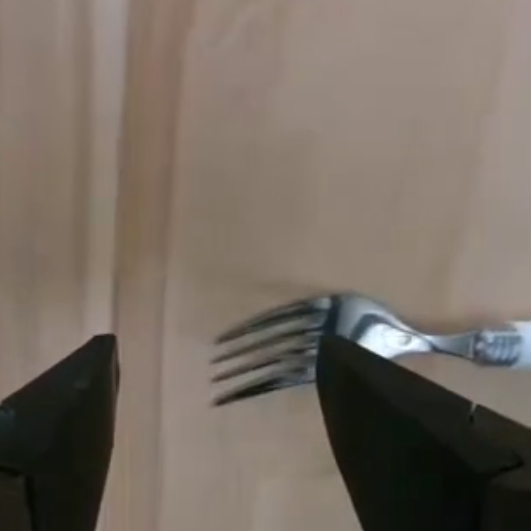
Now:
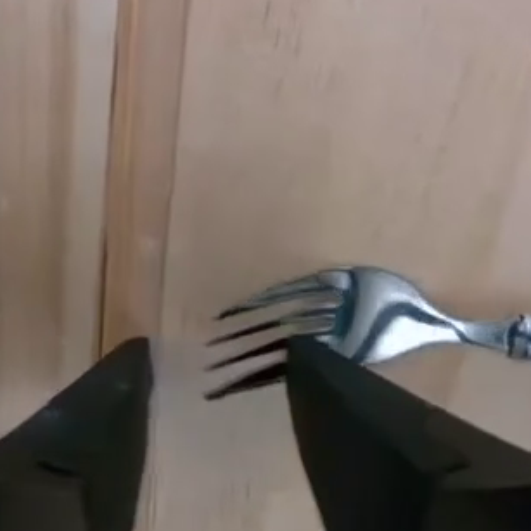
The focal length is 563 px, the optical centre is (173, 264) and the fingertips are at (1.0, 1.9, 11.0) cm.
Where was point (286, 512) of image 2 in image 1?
[276, 499]
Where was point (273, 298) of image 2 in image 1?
[266, 322]
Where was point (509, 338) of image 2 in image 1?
[473, 347]
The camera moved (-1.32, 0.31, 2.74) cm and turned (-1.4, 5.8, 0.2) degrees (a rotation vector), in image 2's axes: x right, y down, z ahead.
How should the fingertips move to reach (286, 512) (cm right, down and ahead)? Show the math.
Match in image 1: (276, 499)
Lens distortion: small
Corrected for the turn = (276, 499) rotated by (1.4, -5.8, -0.2) degrees = (218, 480)
Shift in x = 218 - 286 = -68 px
Pixels from centre = 218 - 173 = 45 px
Depth = (focal length * move right - pixels from centre * move ahead) / shift = (563 * (-1.32) - 45 * 2.74) / (-68) = (-743.16 - 123.3) / (-68) = -866.46 / (-68) = 12.7 cm
Right of the camera = (x - centre x) * depth / focal length = (286 - 173) * 12.7 / 563 = 2.5 cm
Down from the camera = (y - centre y) * depth / focal length = (512 - 264) * 12.7 / 563 = 5.6 cm
From the fingertips = (right, down, depth) - fingertips = (2.5, 5.6, 12.7) - (1.0, 1.9, 11.0) = (1.5, 3.7, 1.7) cm
If I closed now, would that point be between the fingertips? no
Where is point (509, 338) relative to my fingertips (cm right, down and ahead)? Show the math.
Match in image 1: (473, 347)
Lens distortion: small
Corrected for the turn = (473, 347) rotated by (1.4, -5.8, -0.2) degrees = (403, 329)
Shift in x = 403 - 509 = -106 px
Pixels from centre = 403 - 173 = 230 px
Depth = (focal length * move right - pixels from centre * move ahead) / shift = (563 * (-1.32) - 230 * 2.74) / (-106) = (-743.16 - 630.2) / (-106) = -1373.36 / (-106) = 13.0 cm
Right of the camera = (x - centre x) * depth / focal length = (509 - 173) * 13.0 / 563 = 7.8 cm
Down from the camera = (y - centre y) * depth / focal length = (338 - 264) * 13.0 / 563 = 1.7 cm
From the fingertips = (right, down, depth) - fingertips = (7.8, 1.7, 13.0) - (1.0, 1.9, 11.0) = (6.8, -0.2, 2.0) cm
If I closed now, would that point be between the fingertips? no
